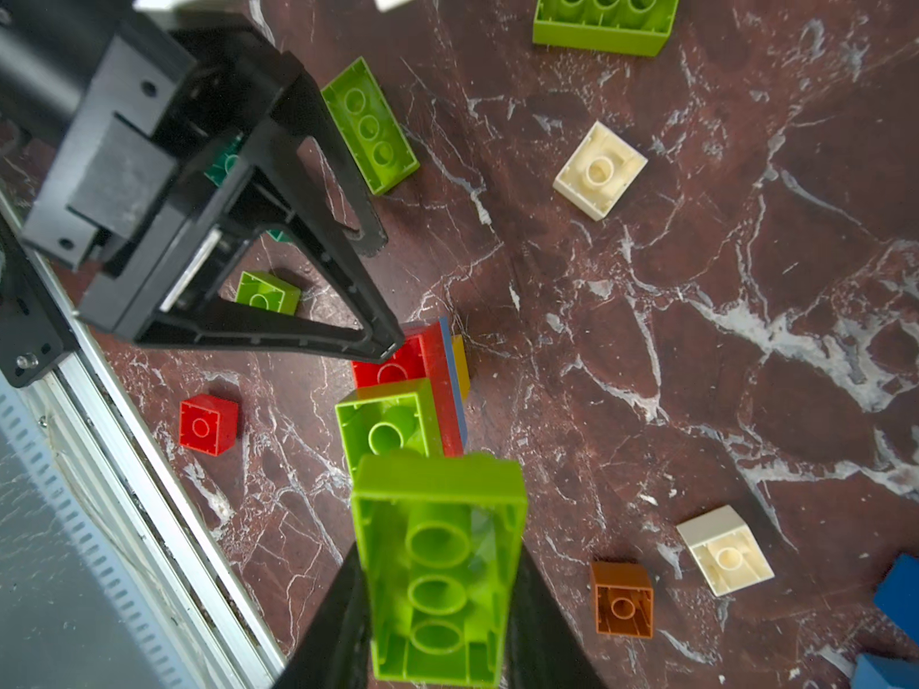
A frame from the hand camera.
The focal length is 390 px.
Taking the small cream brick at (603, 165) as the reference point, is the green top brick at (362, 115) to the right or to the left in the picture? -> Left.
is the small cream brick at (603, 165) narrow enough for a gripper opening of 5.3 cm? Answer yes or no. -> Yes.
